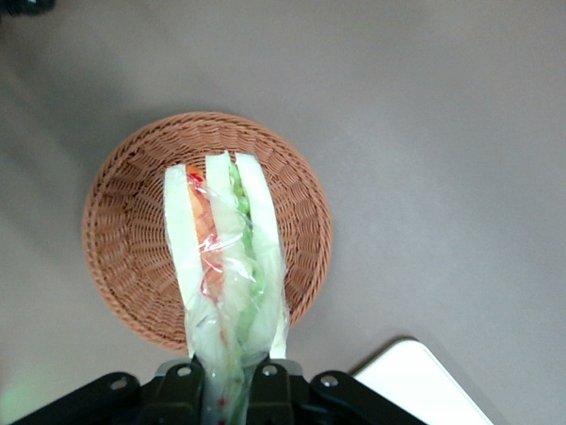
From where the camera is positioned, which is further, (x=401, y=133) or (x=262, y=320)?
(x=401, y=133)

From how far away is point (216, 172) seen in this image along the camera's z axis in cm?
17.1

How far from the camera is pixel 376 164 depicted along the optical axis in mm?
475

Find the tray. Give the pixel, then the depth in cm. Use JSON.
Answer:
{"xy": [427, 392], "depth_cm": 52.3}

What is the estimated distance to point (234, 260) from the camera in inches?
5.70

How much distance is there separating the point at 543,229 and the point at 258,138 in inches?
15.89

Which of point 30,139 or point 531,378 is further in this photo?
point 531,378

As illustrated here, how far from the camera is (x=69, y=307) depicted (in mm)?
492

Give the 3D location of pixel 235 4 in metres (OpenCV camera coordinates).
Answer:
(-0.057, -0.249, 0.441)

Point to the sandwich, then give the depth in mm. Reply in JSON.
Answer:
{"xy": [224, 263], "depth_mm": 144}

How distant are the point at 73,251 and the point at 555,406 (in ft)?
2.362

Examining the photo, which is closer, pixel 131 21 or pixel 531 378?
pixel 131 21

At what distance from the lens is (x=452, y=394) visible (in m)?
0.525

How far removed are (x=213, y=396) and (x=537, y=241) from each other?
0.530 m

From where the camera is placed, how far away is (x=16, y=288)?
0.485 metres

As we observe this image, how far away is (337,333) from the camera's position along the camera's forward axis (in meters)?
0.509

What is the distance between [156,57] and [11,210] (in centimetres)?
27.5

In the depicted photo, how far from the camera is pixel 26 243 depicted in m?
0.476

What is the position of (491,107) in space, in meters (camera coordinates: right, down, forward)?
(0.265, -0.133, 0.469)

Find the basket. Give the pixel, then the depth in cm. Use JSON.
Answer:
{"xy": [124, 244], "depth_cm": 46.5}
